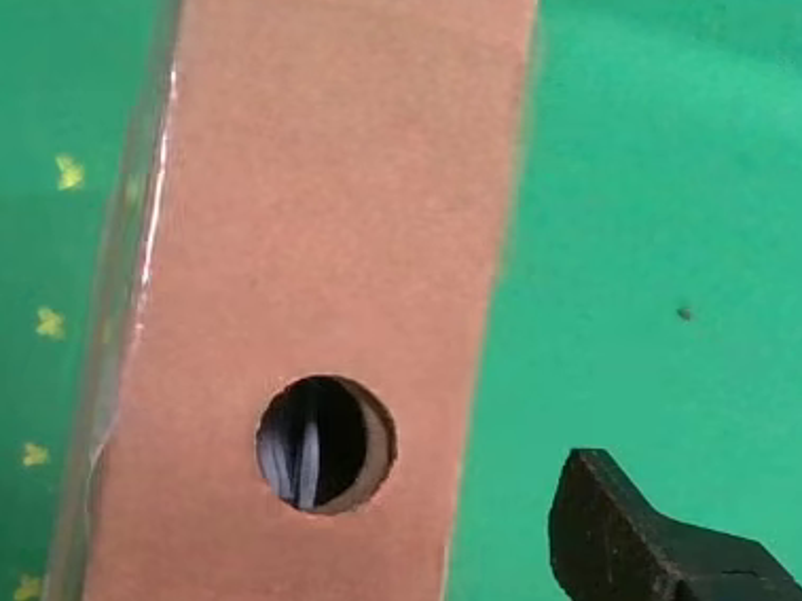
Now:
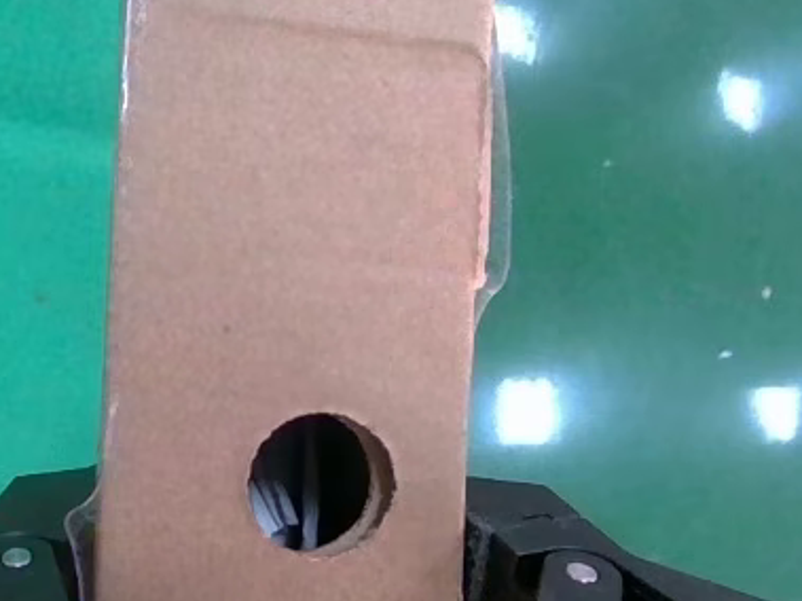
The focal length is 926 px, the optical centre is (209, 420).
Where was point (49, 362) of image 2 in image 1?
[677, 404]
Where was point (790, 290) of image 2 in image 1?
out of view
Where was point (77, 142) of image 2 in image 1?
[766, 76]
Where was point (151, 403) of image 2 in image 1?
moved
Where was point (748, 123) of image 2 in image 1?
out of view
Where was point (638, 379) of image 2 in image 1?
out of view
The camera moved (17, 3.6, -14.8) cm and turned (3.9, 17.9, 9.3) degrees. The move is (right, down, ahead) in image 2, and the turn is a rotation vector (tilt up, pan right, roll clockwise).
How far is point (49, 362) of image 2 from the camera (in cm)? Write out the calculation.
In image 1: (677, 404)
Lens distortion: small
Corrected for the turn = (677, 404) rotated by (-3.9, -17.9, -9.3) degrees = (352, 420)
Disparity in x = 352 − 49 = 303 px
Pixels from centre = 352 − 209 = 143 px
Depth = (focal length × move right − pixels from centre × move ahead) ÷ disparity = (926 × 17 − 143 × (-14.8)) ÷ 303 = (15742 − (-2116.4)) ÷ 303 = 17858.4 ÷ 303 = 58.9 cm
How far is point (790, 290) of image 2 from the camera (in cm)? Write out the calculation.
In image 1: out of view, so can't triangulate
Estimated depth ≈ 83.0 cm
